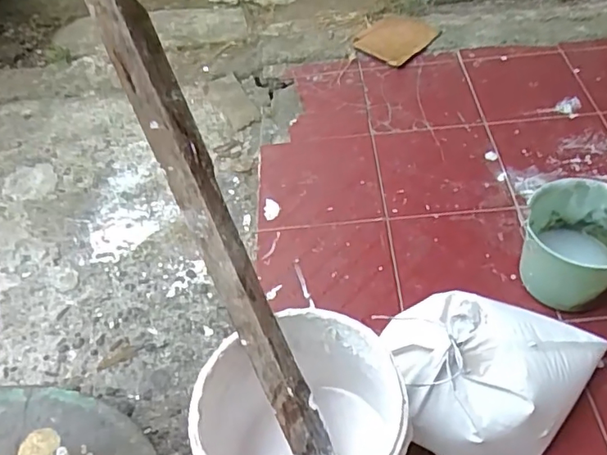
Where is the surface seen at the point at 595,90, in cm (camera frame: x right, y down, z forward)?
(55.3, -26.0, 100.3)

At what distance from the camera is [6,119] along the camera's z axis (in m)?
1.266

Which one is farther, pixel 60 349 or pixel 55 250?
pixel 55 250

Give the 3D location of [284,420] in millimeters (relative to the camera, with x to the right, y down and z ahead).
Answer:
(-18, 184, 521)

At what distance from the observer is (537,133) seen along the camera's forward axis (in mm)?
947

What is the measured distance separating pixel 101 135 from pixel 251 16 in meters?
0.503

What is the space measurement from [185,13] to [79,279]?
844 millimetres

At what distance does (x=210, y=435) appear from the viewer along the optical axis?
54.7 centimetres

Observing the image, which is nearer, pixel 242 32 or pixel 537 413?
pixel 537 413

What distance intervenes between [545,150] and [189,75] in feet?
2.583

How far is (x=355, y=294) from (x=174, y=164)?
372mm

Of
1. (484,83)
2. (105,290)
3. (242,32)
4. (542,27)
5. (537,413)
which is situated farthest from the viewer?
(242,32)

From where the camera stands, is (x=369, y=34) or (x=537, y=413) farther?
(x=369, y=34)

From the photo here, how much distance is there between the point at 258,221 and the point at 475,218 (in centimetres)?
34.3

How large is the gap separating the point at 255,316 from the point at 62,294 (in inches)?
19.87

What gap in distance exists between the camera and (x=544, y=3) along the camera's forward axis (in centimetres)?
125.0

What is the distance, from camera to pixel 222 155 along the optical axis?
1.037 m

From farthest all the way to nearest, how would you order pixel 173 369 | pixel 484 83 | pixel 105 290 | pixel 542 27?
pixel 542 27
pixel 484 83
pixel 105 290
pixel 173 369

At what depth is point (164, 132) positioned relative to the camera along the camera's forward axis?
0.456 meters

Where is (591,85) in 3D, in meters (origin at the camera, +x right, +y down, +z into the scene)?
(0.551, -0.272, 1.010)

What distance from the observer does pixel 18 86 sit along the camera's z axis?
1354 mm

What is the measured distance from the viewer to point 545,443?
57.6 cm

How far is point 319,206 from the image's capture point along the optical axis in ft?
2.859
